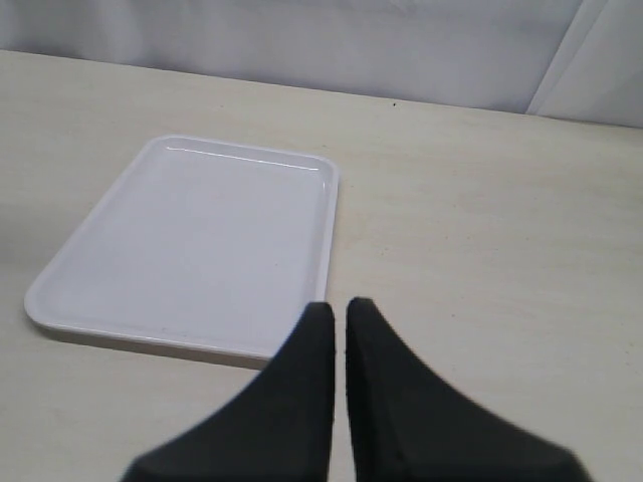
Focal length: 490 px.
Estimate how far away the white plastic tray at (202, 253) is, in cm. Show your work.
Physical size ≈ 19.8 cm
Edges: (80, 227), (327, 263)
Apparent size = √((327 - 80)² + (263 - 227)²) = 250 px
Distance from the camera = focal length · physical size / apparent size = 490 · 19.8 / 250 = 38.8 cm
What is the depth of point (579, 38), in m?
0.61
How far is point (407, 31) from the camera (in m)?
0.63
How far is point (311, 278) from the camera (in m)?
0.39
